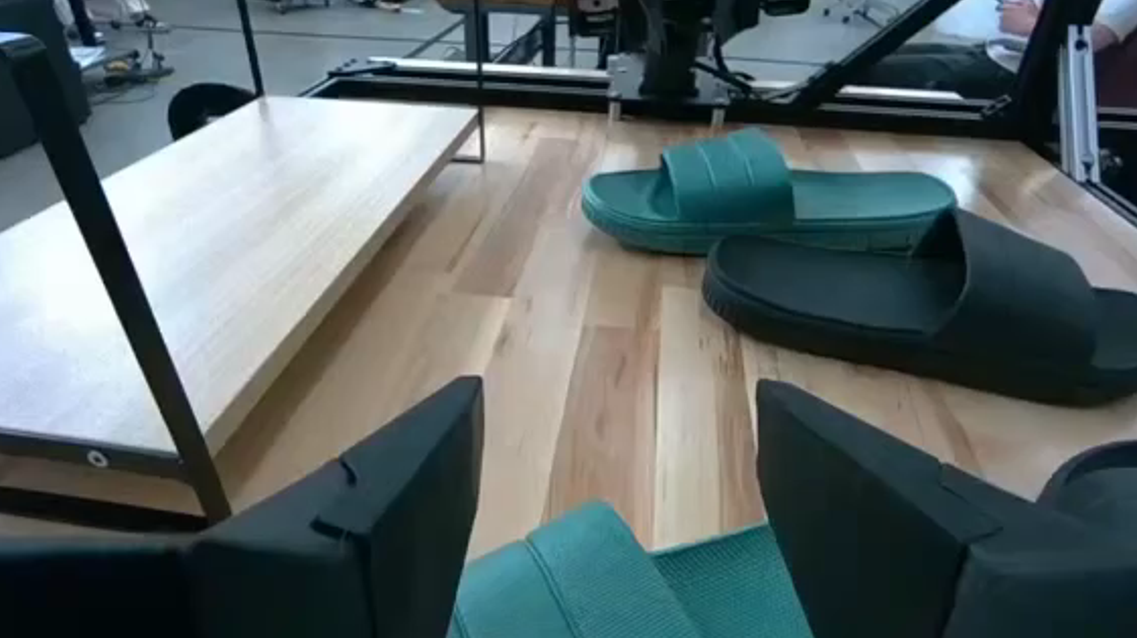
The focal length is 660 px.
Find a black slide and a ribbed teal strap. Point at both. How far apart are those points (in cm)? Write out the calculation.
Black slide: at (977, 312), depth ≈ 32.3 cm
Ribbed teal strap: at (730, 173), depth ≈ 44.7 cm
Difference in the image plane ≈ 13.1 cm
Depth difference = 44.7 - 32.3 = 12.4 cm
Straight-line distance = √(difference in the image plane² + depth difference²) = √(13.1² + 12.4²) = 18.0 cm
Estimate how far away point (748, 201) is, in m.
0.437
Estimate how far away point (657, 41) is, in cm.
67.7
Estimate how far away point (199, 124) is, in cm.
61.5
